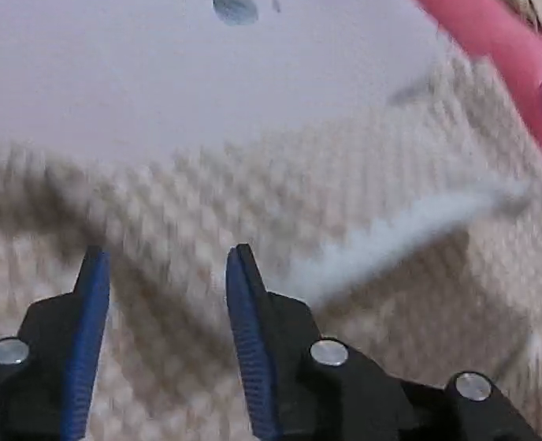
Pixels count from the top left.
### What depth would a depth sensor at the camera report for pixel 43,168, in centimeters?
20.2 centimetres

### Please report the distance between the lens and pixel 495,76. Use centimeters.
34.6 centimetres

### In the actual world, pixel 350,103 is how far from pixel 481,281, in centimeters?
15.9 centimetres

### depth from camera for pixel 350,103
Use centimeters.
34.7 centimetres

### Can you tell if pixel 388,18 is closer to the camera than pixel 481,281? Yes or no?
no

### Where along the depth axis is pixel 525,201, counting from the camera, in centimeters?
32.2 centimetres

